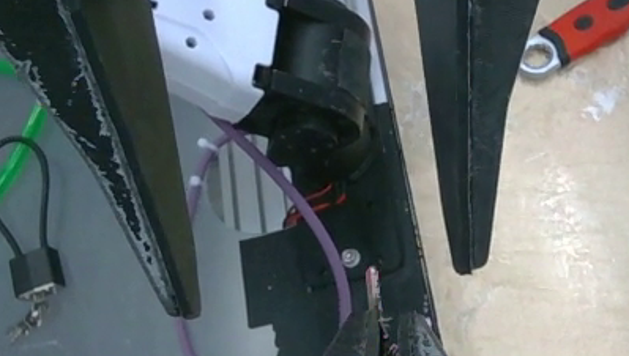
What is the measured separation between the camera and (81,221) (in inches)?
22.14

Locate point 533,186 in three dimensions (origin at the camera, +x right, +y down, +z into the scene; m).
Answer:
(0.152, 0.006, 0.462)

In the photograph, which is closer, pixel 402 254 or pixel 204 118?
pixel 402 254

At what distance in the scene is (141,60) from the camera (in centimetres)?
14.7

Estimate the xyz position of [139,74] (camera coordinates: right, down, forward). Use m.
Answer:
(-0.034, -0.020, 0.142)

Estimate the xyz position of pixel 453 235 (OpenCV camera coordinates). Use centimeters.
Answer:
(3.1, 1.3, 15.0)

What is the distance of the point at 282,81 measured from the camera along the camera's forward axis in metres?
0.37

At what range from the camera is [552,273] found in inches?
17.15

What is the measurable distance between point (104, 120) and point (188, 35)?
0.25 m

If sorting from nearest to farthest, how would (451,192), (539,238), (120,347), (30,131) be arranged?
(451,192)
(539,238)
(120,347)
(30,131)

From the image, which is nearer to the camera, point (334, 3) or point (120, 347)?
point (334, 3)

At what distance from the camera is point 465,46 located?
12.2 centimetres

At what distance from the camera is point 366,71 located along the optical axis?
1.343ft

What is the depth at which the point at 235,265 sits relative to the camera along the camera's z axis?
507 millimetres

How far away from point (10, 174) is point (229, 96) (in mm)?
295

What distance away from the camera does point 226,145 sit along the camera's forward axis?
21.51 inches

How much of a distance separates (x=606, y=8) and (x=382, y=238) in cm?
23.1

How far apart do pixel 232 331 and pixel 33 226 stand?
7.68 inches

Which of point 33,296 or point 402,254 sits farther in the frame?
point 33,296

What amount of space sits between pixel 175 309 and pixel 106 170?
3.3 centimetres

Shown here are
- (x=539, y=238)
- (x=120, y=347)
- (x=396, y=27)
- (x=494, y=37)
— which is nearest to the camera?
(x=494, y=37)

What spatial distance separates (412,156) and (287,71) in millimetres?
155

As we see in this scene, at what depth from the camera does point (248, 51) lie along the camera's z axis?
37.3 cm
